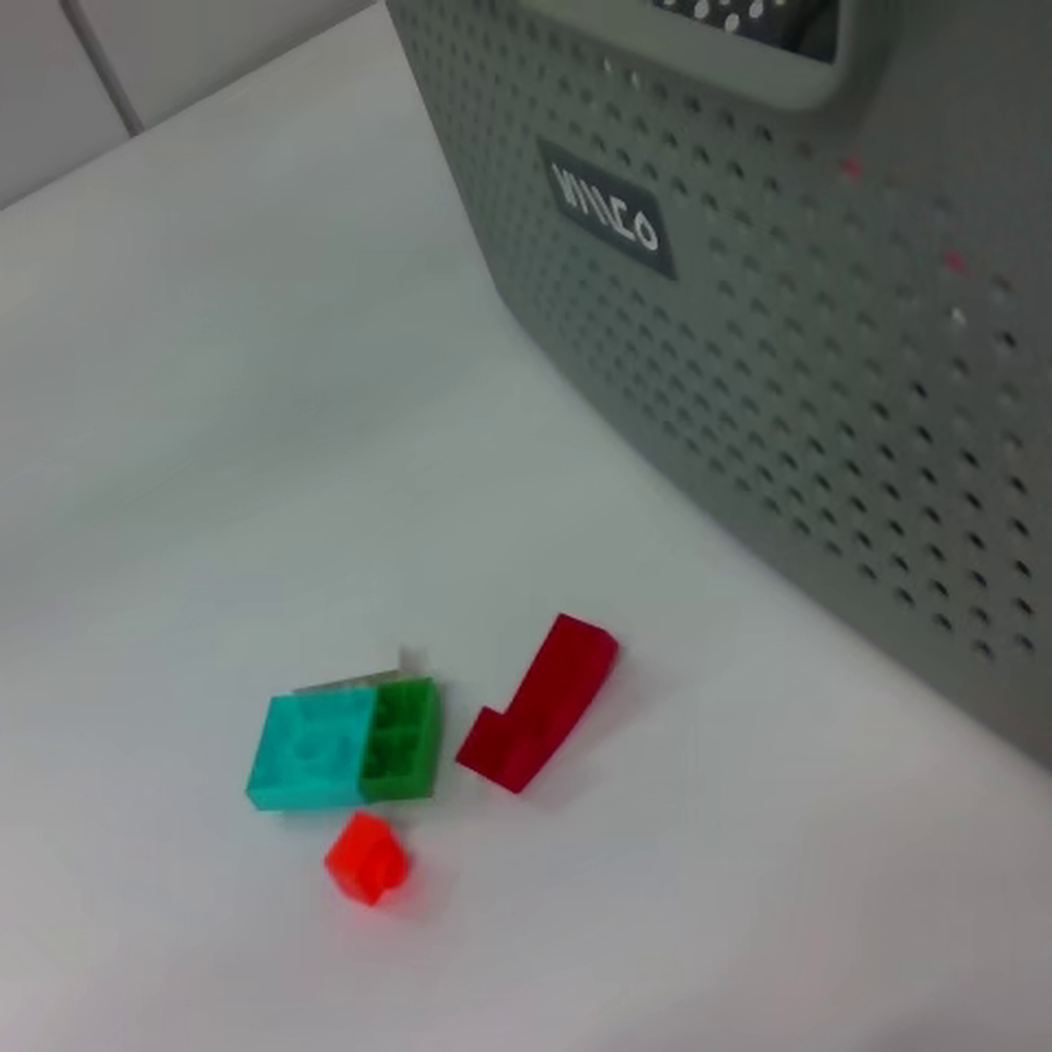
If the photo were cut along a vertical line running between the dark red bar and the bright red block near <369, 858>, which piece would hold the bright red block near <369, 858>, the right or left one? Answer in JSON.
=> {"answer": "left"}
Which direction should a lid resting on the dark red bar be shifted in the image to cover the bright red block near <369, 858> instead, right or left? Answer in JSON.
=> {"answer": "left"}
